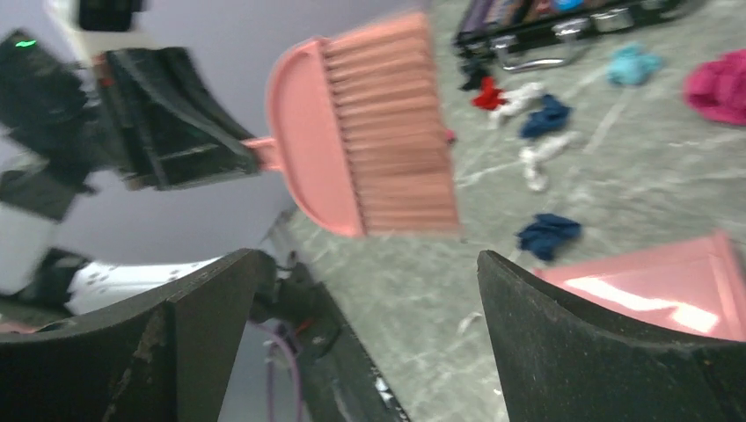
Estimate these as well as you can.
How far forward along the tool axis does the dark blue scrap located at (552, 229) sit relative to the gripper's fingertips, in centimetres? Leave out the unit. 14.0
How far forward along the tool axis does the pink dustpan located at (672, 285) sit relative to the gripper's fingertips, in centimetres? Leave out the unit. 5.9
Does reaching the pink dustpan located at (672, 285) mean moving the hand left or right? right
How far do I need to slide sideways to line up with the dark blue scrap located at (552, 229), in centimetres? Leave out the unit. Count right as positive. +17.1
